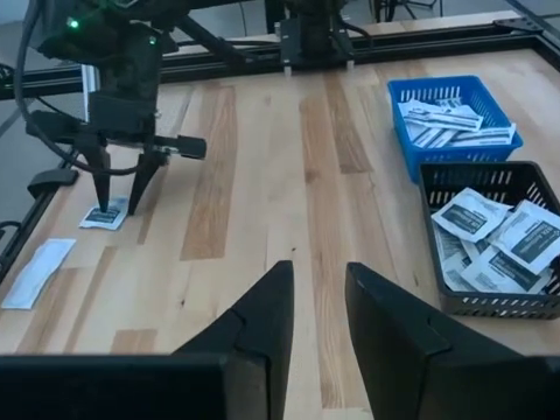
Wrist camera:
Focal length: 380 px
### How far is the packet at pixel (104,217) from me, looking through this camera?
Around 43.7 cm

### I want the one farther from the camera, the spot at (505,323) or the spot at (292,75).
The spot at (292,75)

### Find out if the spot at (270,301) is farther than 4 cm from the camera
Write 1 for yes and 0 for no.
1

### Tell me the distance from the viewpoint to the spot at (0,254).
Around 39.9 cm

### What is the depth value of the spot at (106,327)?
Around 33.4 cm

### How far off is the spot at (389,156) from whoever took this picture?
Around 46.5 cm

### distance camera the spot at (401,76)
Around 61.0 cm

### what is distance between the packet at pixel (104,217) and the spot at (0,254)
Around 10.7 cm

